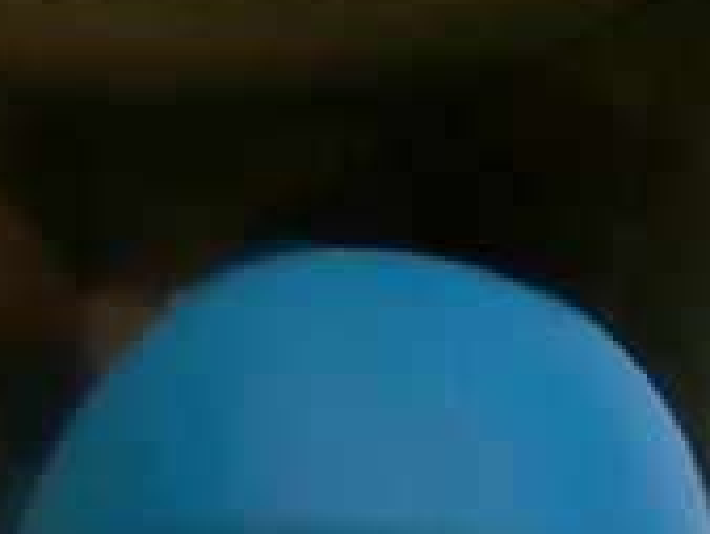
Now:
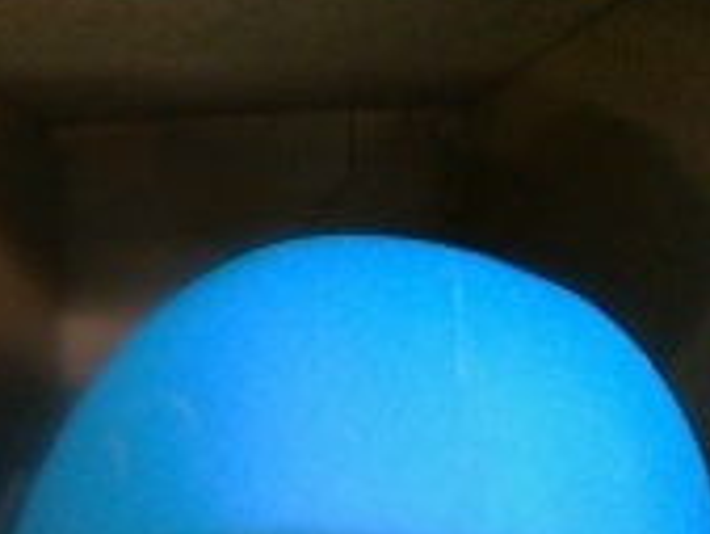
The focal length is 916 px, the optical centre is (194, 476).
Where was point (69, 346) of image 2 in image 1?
[92, 327]
